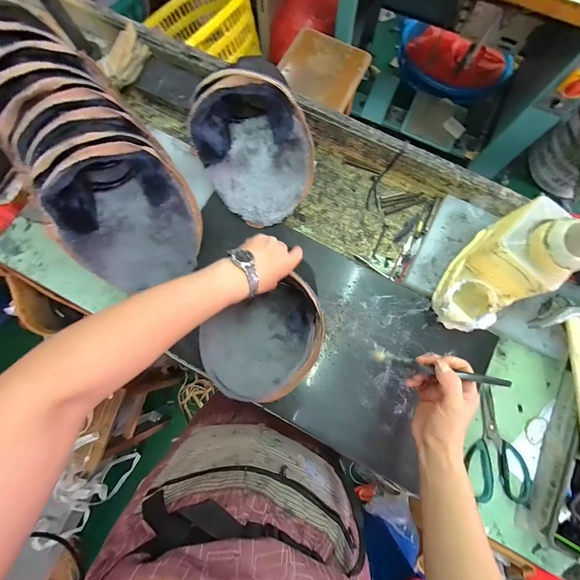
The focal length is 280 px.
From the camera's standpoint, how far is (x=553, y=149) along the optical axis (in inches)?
47.55

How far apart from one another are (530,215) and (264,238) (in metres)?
0.40

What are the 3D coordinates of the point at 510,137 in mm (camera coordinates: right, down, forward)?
(844, -584, 1072)

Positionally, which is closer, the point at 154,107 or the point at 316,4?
the point at 154,107

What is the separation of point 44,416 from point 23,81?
1.738ft

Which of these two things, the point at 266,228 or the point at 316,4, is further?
the point at 316,4

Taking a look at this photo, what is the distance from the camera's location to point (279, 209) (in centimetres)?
53.0

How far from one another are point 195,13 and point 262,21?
27.5 cm

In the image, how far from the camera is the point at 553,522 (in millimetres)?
413

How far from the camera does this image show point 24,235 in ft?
1.88

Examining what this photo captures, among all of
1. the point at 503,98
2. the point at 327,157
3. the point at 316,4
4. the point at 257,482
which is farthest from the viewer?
the point at 503,98

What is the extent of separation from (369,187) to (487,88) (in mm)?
1313

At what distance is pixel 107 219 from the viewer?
1.530ft

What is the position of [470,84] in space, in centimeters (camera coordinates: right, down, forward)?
(87.6, -99.8, 135.9)

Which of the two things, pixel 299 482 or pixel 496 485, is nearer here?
pixel 299 482

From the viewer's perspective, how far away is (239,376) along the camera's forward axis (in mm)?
465

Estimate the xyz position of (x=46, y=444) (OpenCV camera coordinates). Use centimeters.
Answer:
(-17.5, 11.2, 20.2)

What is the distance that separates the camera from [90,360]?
0.23 m

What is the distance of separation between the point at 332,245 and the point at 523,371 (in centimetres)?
41.4

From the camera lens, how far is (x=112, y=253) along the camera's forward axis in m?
0.49

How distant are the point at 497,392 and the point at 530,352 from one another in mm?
98

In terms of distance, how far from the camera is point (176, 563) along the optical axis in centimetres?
21.5

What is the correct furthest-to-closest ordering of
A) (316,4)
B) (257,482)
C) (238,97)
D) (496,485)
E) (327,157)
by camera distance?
(316,4) → (327,157) → (238,97) → (496,485) → (257,482)
